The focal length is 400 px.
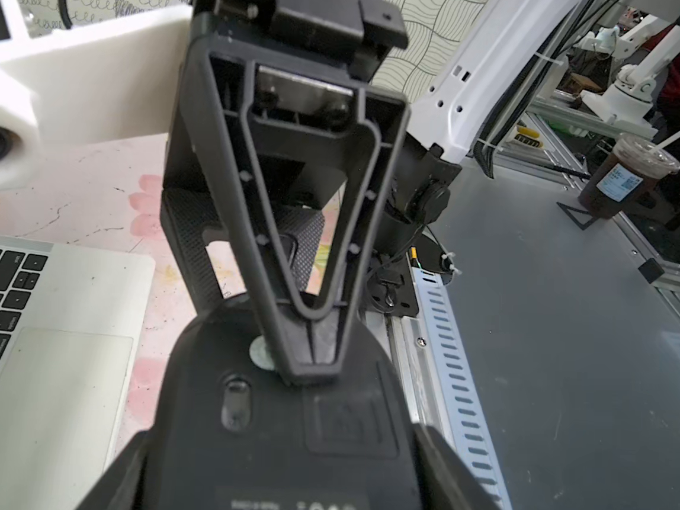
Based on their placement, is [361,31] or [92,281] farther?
[92,281]

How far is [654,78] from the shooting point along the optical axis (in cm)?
114.6

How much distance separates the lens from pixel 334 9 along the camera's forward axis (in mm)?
110

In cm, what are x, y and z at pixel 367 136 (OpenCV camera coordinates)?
(0.7, -3.2, 11.5)

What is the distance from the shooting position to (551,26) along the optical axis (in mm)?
351

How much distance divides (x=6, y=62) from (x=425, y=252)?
0.501 metres

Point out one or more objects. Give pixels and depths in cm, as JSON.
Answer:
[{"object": "black computer mouse", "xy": [276, 471], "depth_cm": 7.5}]

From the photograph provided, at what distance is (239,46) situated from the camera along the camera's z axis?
9.7 cm

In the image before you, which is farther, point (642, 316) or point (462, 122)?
point (642, 316)

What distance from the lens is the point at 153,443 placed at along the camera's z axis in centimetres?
7.6

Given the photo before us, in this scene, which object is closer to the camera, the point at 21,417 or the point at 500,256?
the point at 21,417

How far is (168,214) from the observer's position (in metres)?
0.139

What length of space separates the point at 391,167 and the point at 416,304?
14.62 inches

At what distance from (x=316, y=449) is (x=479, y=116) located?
0.364m

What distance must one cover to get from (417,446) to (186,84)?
0.098 meters

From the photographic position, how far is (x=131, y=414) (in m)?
0.290

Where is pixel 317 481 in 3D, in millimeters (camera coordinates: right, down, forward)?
(-5, 38, 76)

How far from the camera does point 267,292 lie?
9.0 centimetres
